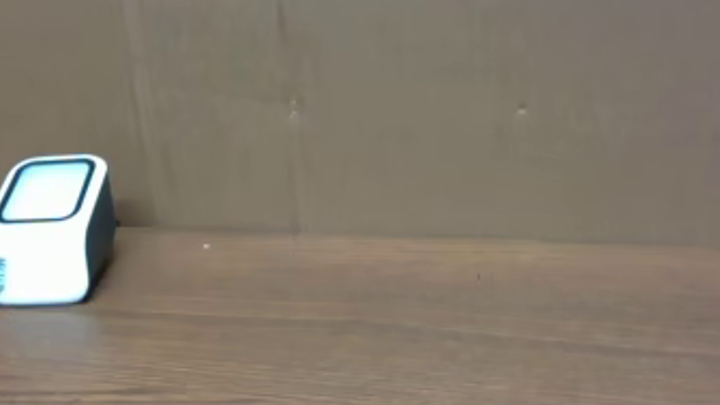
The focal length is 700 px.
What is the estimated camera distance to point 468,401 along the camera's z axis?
411 millimetres

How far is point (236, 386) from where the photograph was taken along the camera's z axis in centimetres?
42.6

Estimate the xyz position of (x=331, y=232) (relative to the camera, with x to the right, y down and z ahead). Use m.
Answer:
(-0.029, 0.029, 0.656)

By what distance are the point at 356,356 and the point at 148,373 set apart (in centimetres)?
13.8

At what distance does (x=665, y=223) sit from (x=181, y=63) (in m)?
0.44

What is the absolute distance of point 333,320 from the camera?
0.50 m

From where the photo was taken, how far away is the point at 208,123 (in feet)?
2.09

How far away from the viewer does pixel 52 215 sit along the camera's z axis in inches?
21.04

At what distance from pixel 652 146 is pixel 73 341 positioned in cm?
47.0

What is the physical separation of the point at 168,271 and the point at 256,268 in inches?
3.02

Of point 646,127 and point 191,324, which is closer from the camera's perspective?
point 191,324

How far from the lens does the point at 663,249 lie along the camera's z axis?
0.60 metres

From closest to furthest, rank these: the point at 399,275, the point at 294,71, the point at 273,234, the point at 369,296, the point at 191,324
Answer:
1. the point at 191,324
2. the point at 369,296
3. the point at 399,275
4. the point at 294,71
5. the point at 273,234

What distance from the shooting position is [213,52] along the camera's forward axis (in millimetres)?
613

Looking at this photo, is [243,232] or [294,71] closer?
[294,71]

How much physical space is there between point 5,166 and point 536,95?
0.53 m

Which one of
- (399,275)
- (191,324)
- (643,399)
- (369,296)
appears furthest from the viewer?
(399,275)

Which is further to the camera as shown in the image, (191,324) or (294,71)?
(294,71)

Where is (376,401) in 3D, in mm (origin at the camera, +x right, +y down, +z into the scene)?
(9, 120, 412)

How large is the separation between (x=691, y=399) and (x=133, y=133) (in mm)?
506

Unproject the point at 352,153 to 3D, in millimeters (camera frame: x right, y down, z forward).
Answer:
(-8, -42, 625)

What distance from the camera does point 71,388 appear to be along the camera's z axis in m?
0.42

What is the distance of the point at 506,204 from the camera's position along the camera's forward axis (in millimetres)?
620
